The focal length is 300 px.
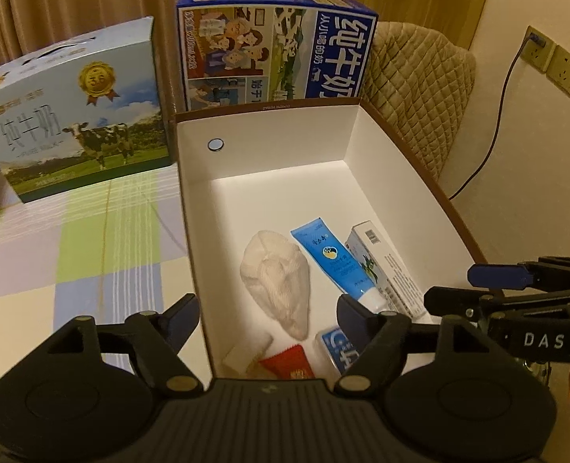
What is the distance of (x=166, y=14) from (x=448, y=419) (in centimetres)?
131.5

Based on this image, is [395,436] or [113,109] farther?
[113,109]

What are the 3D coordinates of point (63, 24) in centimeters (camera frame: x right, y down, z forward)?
(-86.3, -82.7, 69.4)

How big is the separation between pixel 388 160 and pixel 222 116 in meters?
0.206

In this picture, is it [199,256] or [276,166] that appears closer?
[199,256]

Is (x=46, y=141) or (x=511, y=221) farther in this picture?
(x=511, y=221)

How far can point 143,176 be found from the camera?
0.395 meters

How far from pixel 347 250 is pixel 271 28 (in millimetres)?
307

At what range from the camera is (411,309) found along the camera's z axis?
10.88 inches

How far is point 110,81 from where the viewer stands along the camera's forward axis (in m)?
0.269

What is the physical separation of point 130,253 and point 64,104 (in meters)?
0.209

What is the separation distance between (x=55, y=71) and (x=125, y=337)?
0.336 metres

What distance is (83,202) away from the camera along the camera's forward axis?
0.354m

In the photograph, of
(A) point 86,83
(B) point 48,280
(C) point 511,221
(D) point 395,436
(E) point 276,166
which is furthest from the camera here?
(C) point 511,221

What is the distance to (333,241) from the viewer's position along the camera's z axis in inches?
13.97

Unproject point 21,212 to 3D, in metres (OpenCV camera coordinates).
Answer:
(-0.415, -0.029, 0.327)

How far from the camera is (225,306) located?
299 mm

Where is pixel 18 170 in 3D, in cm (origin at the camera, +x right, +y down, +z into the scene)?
(-38.3, -8.8, 28.9)

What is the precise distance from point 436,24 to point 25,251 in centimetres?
87.4

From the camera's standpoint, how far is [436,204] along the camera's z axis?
0.916ft

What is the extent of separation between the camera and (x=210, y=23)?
305 millimetres

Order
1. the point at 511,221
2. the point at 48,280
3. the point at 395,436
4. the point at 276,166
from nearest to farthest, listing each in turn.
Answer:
the point at 395,436 < the point at 48,280 < the point at 276,166 < the point at 511,221

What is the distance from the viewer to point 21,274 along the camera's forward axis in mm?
275
